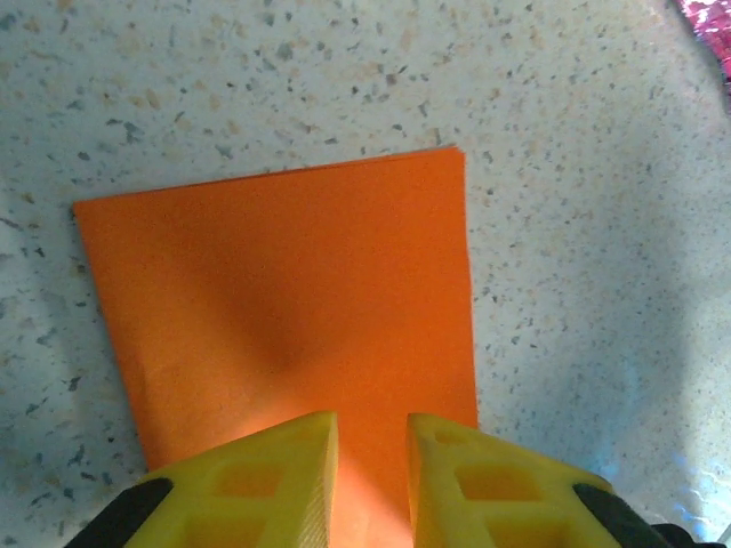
1. How far forward of the tool tip is the paper located at column 287, row 287, along the tool axis (mm)?
23 mm
2. In the wrist view, how should the gripper be shifted to sit in line with the paper located at column 287, row 287 (mm)?
left by 20 mm and up by 23 mm
